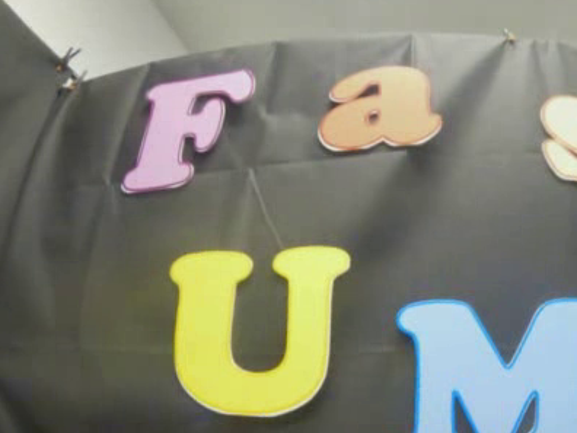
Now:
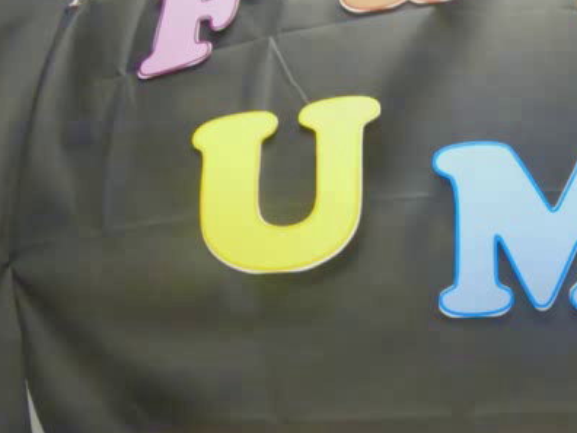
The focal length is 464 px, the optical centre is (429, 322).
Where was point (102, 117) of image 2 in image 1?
[85, 226]
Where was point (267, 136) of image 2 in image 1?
[241, 279]
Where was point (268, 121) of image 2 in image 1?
[243, 264]
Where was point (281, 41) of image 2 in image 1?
[260, 175]
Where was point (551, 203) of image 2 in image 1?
[506, 361]
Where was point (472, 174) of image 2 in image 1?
[433, 333]
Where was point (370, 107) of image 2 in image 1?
[340, 259]
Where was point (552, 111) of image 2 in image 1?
[511, 264]
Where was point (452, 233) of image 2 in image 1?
[413, 388]
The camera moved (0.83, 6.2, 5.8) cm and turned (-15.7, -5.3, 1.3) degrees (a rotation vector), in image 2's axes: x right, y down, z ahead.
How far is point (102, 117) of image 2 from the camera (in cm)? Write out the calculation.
Same point in image 1: (85, 226)
Lens distortion: too large to triangulate
Depth by eye ≈ 72.2 cm
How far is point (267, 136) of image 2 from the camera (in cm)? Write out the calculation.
Same point in image 1: (241, 279)
Lens distortion: too large to triangulate
Depth by eye ≈ 70.3 cm
